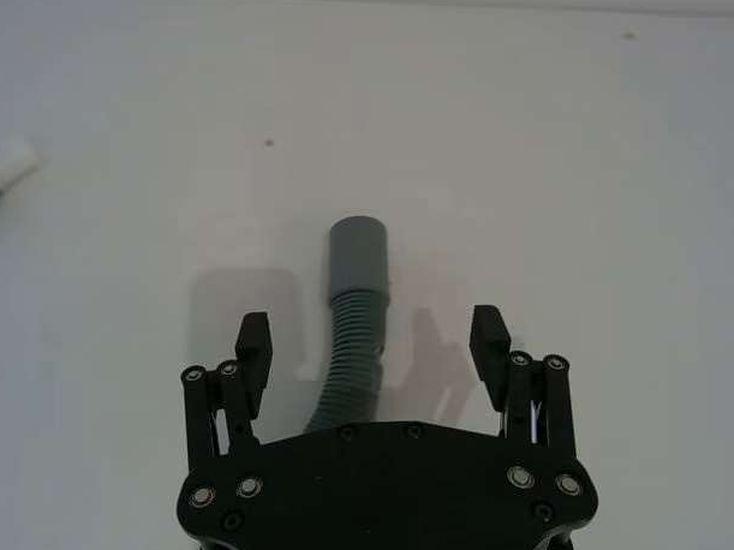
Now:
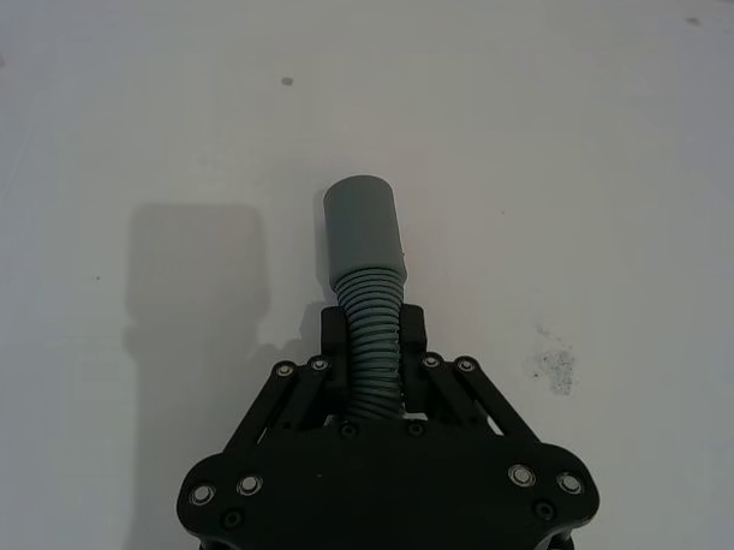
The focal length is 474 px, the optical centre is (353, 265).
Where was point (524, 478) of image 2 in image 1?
on the gripper
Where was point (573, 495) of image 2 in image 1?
on the gripper
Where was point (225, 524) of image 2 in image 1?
on the gripper
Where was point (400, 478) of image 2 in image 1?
on the gripper
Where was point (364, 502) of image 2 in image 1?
on the gripper
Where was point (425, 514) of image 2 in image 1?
on the gripper
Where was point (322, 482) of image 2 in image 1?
on the gripper
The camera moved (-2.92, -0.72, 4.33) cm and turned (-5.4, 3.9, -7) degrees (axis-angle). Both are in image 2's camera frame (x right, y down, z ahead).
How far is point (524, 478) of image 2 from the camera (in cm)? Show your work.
Match in image 1: it moves with the camera, so can't triangulate
Estimated depth ≈ 10.0 cm
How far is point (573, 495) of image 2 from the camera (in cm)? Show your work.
Match in image 1: it moves with the camera, so can't triangulate
Estimated depth ≈ 9.6 cm
